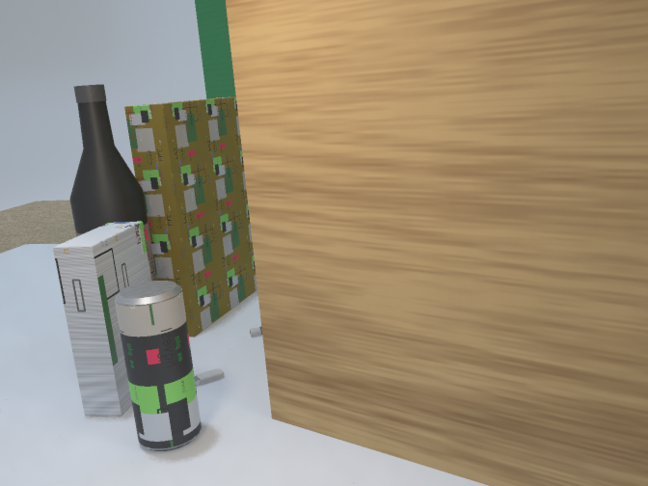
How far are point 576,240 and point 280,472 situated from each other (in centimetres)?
27.7

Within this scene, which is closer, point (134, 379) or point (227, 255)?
point (134, 379)

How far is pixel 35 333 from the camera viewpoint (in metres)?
0.82

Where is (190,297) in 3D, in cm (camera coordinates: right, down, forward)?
(-15.9, 6.5, 75.4)

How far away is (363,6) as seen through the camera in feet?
1.35

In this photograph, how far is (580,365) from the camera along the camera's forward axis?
0.38 meters

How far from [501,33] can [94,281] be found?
39.1 cm

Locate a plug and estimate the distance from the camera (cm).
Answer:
(208, 376), 63.8 cm

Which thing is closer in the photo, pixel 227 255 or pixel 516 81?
pixel 516 81

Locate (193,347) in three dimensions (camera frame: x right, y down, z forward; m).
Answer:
(-0.151, 0.121, 0.733)

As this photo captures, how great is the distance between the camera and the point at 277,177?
1.602ft

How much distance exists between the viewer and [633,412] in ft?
1.22

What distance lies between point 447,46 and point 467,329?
7.23 inches

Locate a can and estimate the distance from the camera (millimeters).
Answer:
(158,364), 501 millimeters

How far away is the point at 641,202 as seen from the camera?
13.45 inches

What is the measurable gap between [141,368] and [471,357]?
257 mm

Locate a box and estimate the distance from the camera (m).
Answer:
[196, 202], 0.764 m

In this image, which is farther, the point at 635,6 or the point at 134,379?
the point at 134,379

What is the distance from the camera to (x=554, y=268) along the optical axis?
37.9 cm

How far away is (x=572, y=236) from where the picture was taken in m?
0.37
